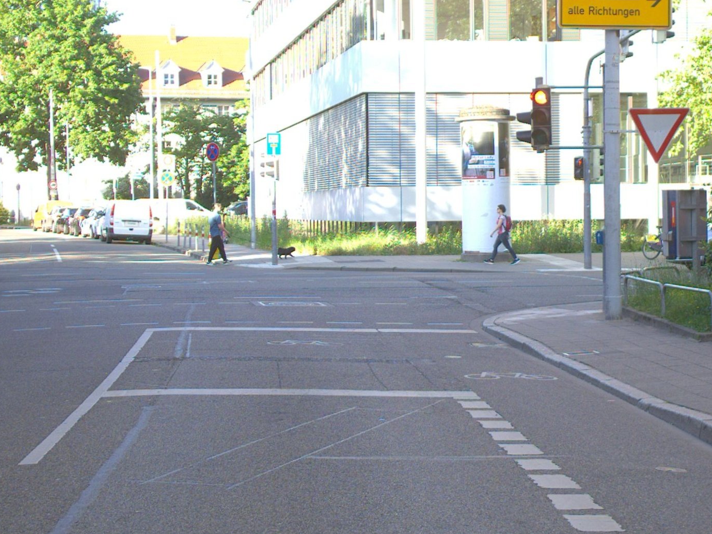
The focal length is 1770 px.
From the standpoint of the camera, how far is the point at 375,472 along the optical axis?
10.5 meters

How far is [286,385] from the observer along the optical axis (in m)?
15.8

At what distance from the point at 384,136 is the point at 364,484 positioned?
48895 mm

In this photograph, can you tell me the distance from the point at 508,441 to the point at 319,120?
64.9m

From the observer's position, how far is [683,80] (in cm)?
4945

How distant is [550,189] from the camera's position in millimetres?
59348

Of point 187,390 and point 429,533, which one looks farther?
point 187,390

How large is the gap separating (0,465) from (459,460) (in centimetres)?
282

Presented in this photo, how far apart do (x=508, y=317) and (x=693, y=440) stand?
14.0 metres

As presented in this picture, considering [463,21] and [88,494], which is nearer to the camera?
[88,494]

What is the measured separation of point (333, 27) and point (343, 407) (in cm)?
6028

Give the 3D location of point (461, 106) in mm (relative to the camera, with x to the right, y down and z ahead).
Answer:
(3523, -5344, 58968)

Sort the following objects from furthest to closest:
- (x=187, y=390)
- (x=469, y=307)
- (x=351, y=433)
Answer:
1. (x=469, y=307)
2. (x=187, y=390)
3. (x=351, y=433)

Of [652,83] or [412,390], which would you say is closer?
[412,390]

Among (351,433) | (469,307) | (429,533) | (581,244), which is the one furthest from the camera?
(581,244)

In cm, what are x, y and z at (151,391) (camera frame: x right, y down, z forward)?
(-175, 105, 1519)

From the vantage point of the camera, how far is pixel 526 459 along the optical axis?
11.2 meters

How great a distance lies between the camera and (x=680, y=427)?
13.4 metres

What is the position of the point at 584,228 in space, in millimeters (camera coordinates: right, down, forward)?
(6904, -1164, 53334)

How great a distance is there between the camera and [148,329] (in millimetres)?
23164

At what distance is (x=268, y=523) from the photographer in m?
8.71

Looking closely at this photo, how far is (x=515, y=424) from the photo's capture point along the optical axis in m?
13.2

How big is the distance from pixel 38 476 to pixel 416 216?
48652mm
